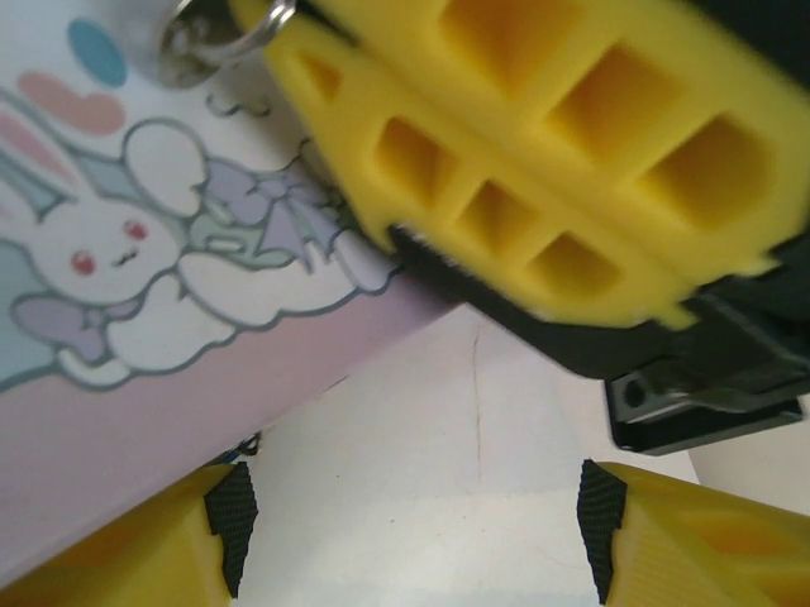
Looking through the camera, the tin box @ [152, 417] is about 4.5 cm away.
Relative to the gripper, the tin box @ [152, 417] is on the left.
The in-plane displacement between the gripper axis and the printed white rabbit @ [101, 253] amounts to 3.0 cm to the left and 5.6 cm up.
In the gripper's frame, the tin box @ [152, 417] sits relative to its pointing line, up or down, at 4.3 cm up.
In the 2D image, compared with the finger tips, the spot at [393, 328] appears higher.
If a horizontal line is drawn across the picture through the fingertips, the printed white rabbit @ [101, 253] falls above it.
